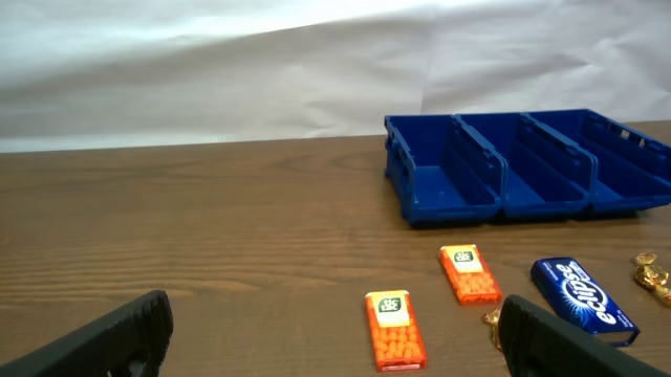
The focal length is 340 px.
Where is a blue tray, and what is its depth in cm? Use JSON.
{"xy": [541, 163], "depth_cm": 43.2}
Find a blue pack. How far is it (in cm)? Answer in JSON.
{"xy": [581, 303], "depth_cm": 27.2}
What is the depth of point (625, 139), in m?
0.417
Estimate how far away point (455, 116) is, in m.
0.463
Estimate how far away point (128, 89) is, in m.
0.558
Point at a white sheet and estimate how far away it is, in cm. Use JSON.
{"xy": [152, 72], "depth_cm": 54.6}
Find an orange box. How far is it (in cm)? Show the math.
Pixel: (399, 350)
Edges: (372, 334), (416, 327)
Span in pixels = √((416 − 372)² + (334 − 327)²) = 45 px
Physical span ≈ 3.6 cm
Distance = focal length × physical span ÷ span in pixels = 340 × 3.6 ÷ 45 = 27.2 cm
